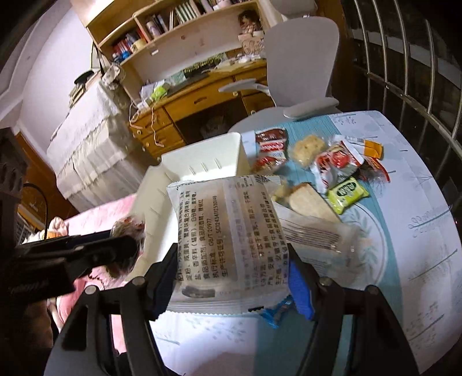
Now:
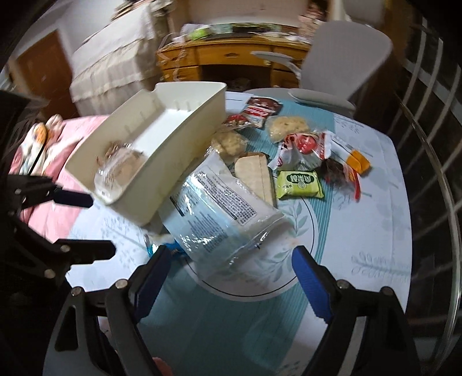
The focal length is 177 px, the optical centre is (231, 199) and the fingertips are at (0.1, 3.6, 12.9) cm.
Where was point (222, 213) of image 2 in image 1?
[316, 250]
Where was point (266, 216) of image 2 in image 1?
[347, 233]
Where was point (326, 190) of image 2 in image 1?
[366, 187]
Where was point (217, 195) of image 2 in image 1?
[301, 238]
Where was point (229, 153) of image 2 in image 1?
[279, 196]
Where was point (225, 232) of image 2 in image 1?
[326, 263]
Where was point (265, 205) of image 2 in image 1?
[340, 225]
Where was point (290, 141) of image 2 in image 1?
[326, 162]
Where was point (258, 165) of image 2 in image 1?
[310, 195]
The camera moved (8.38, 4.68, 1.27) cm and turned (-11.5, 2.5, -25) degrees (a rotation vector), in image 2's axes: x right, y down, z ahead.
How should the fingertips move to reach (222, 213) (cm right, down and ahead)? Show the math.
In image 1: (316, 250)
Lens distortion: too large to triangulate
Depth by eye ~ 21.3 cm
Right of the camera = (x - centre x) * depth / focal length = (222 - 231) * 21.3 / 177 = -1.1 cm
Down from the camera = (y - centre y) * depth / focal length = (213 - 199) * 21.3 / 177 = 1.7 cm
Offset = (right, down, depth) - fingertips = (-1.1, 1.7, 21.3) - (0.1, 3.6, 12.9) = (-1.2, -1.9, 8.4) cm
Between the fingers? no
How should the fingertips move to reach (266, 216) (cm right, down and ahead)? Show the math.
In image 1: (347, 233)
Lens distortion: too large to triangulate
Depth by eye ~ 21.2 cm
Right of the camera = (x - centre x) * depth / focal length = (266 - 231) * 21.2 / 177 = 4.2 cm
Down from the camera = (y - centre y) * depth / focal length = (216 - 199) * 21.2 / 177 = 2.0 cm
Offset = (right, down, depth) - fingertips = (4.2, 2.0, 21.2) - (0.1, 3.6, 12.9) = (4.1, -1.6, 8.3) cm
Between the fingers? no
